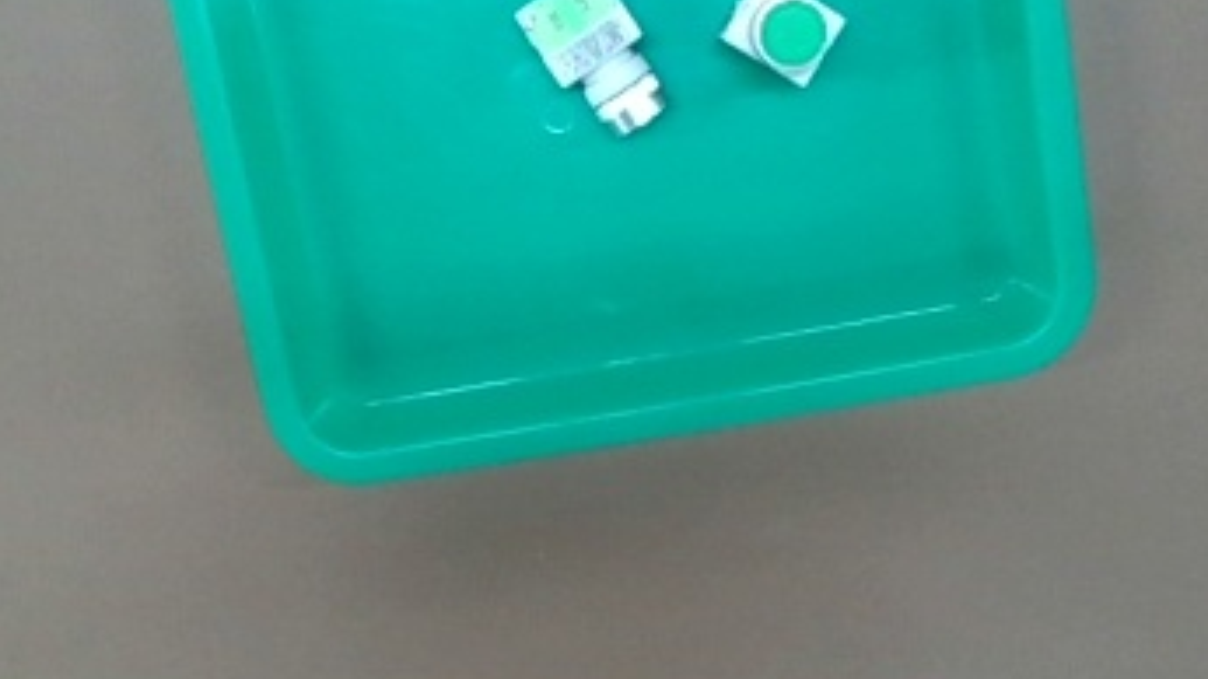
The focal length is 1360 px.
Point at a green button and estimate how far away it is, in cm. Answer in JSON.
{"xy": [789, 36], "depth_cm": 51.9}
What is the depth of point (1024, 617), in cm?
58.7
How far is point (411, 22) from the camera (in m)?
0.54
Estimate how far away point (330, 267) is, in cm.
56.0
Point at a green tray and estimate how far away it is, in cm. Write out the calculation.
Pixel: (488, 281)
Edges: (213, 174), (1063, 12)
Apparent size = √((1063 - 213)² + (174 - 12)²) = 865 px
Real size ≈ 32.6 cm
Depth = focal length × real size / apparent size = 1360 × 32.6 / 865 = 51.3 cm
